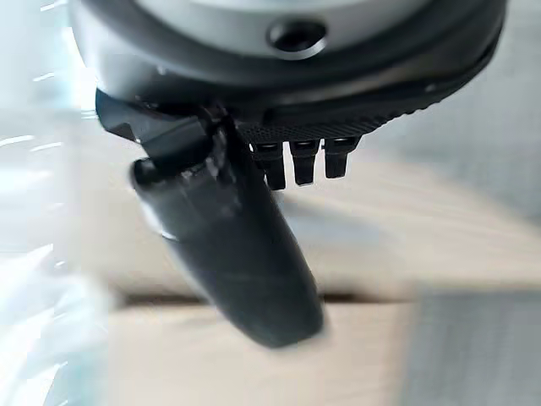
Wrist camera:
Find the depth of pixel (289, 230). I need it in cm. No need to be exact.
It's 6 cm away.
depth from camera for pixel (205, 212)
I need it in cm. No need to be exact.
It's roughly 5 cm from the lens.
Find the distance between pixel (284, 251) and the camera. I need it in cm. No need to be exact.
It's roughly 6 cm from the lens.
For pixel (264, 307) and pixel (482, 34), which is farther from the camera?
pixel (264, 307)
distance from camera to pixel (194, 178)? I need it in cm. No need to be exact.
5 cm, roughly.
